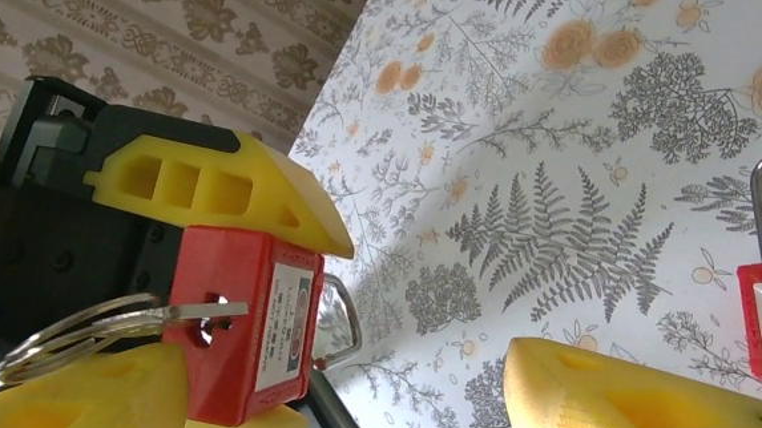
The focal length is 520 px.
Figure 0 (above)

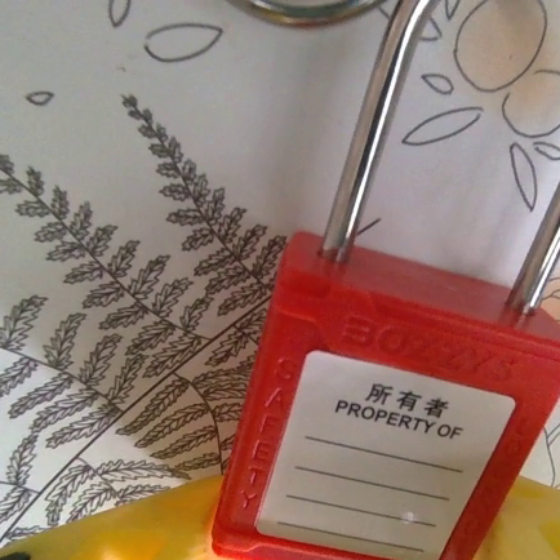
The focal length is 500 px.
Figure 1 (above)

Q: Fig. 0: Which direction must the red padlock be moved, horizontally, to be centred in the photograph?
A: right
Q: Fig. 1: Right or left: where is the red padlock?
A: right
